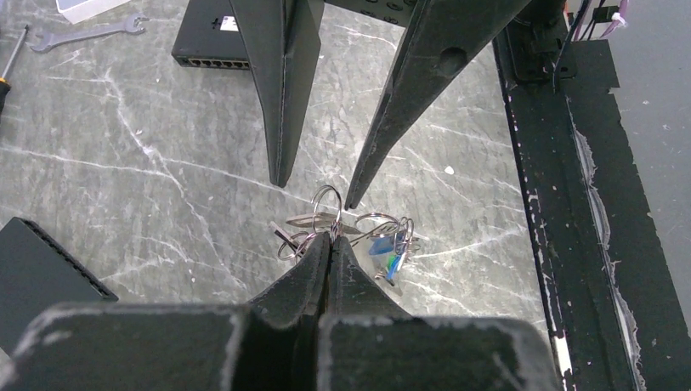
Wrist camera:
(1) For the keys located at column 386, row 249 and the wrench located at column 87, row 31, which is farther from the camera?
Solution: It would be the wrench.
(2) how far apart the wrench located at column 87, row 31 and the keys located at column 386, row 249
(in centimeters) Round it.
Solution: I'd say 52 cm.
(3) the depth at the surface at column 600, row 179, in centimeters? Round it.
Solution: I'd say 38 cm.
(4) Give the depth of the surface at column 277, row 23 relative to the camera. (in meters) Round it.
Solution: I'd say 0.10 m.
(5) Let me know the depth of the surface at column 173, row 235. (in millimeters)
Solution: It's about 420 mm away.
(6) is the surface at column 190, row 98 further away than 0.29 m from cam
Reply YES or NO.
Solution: YES
